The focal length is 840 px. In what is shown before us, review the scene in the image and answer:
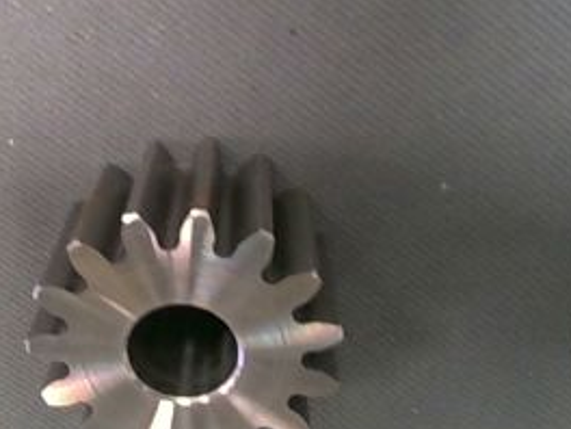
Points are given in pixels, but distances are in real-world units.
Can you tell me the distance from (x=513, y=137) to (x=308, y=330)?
0.136 feet

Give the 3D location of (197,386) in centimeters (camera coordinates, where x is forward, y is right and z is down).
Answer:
(11.3, -1.2, 2.2)

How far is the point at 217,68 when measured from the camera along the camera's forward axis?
0.12m

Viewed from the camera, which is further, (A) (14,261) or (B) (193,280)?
(A) (14,261)

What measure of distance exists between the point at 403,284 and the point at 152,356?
42 millimetres

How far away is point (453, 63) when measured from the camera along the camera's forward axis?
0.12m

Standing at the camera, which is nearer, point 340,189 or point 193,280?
point 193,280

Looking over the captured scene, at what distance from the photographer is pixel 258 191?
11.3 centimetres

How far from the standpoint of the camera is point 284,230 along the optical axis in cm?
11.7

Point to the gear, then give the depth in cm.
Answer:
[184, 336], 11.7 cm

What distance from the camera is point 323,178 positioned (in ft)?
0.41

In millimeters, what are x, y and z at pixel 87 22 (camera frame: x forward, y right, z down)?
(113, -27, -26)

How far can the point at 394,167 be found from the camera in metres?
0.12

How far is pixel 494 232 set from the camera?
131 millimetres

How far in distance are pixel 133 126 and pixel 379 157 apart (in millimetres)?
36

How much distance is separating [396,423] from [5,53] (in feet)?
0.29

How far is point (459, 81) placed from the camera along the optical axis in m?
0.12
